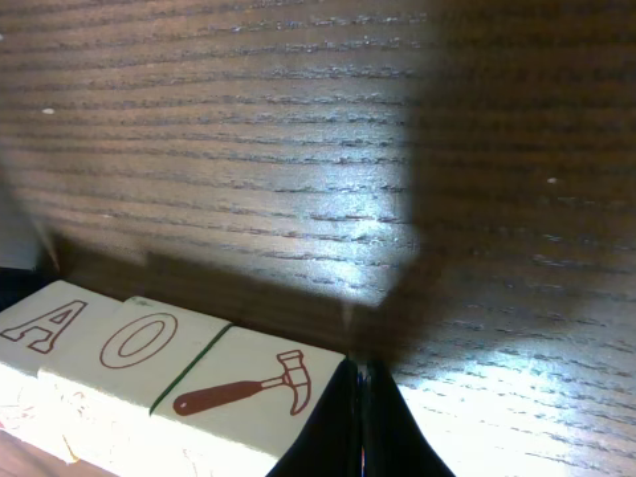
Tell me how far into the scene the spot at (565, 313) sits, measured from the camera. Answer in cm.

7.2 cm

Of the spot at (524, 192) and the spot at (232, 382), which has the smaller depth?

the spot at (524, 192)

Report the depth value at the spot at (74, 183). Answer in cm.

11.0 cm

Can you tell how far the spot at (69, 27) is from the camera (cm)?

8.9 cm

Which of the spot at (74, 167) and the spot at (592, 162) is at the front, depth-wise?

the spot at (592, 162)

